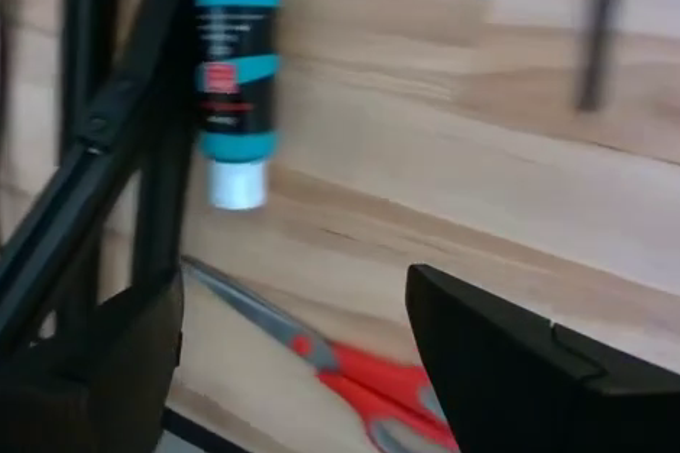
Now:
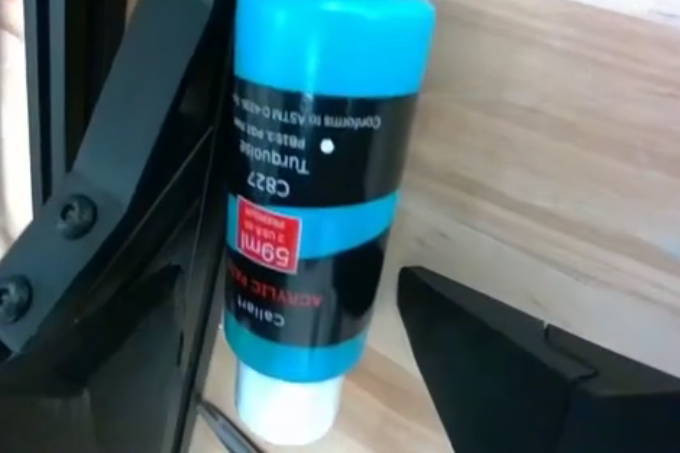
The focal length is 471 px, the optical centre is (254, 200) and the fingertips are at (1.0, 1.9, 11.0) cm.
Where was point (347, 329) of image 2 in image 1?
[264, 120]
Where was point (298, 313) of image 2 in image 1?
[241, 109]
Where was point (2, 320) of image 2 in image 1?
[93, 134]
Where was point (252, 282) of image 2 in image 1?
[216, 105]
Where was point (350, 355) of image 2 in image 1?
[269, 143]
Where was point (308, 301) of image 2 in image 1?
[244, 102]
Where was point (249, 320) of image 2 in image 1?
[215, 127]
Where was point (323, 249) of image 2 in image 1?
[247, 75]
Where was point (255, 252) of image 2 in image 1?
[217, 87]
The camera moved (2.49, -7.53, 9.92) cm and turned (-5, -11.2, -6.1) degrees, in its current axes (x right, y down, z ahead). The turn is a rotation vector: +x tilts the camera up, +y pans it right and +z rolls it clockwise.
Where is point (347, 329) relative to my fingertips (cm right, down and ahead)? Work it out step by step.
In image 1: (264, 120)
Lens distortion: small
With the camera's turn undone = (264, 120) rotated by (5, 11.2, 6.1) degrees = (370, 81)
Parallax in y = 81 - 329 = -248 px
Pixels from centre = 81 - 200 = -119 px
Depth = (focal length · move down - pixels from centre · move ahead) / parallax = (471 · (-7.53) - (-119) · 9.92) / (-248) = (-3546.63 - (-1180.48)) / (-248) = -2366.15 / (-248) = 9.5 cm
Right of the camera = (x - centre x) · depth / focal length = (347 - 254) · 9.5 / 471 = 1.9 cm
Down from the camera = (y - centre y) · depth / focal length = (329 - 200) · 9.5 / 471 = 2.6 cm
Offset = (right, down, depth) - fingertips = (1.9, 2.6, 9.5) - (1.0, 1.9, 11.0) = (0.9, 0.7, -1.5) cm
Would closing now pinch that exact spot? yes
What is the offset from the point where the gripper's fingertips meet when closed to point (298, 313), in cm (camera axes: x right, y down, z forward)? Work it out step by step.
In image 1: (241, 109)
Lens distortion: small
With the camera's turn undone = (241, 109) rotated by (5, 11.2, 6.1) degrees = (347, 68)
Parallax in y = 68 - 313 = -245 px
Pixels from centre = 68 - 200 = -132 px
Depth = (focal length · move down - pixels from centre · move ahead) / parallax = (471 · (-7.53) - (-132) · 9.92) / (-245) = (-3546.63 - (-1309.44)) / (-245) = -2237.19 / (-245) = 9.1 cm
Right of the camera = (x - centre x) · depth / focal length = (298 - 254) · 9.1 / 471 = 0.9 cm
Down from the camera = (y - centre y) · depth / focal length = (313 - 200) · 9.1 / 471 = 2.2 cm
Offset = (right, down, depth) - fingertips = (0.9, 2.2, 9.1) - (1.0, 1.9, 11.0) = (-0.1, 0.3, -1.9) cm
Would closing now pinch that exact spot? yes
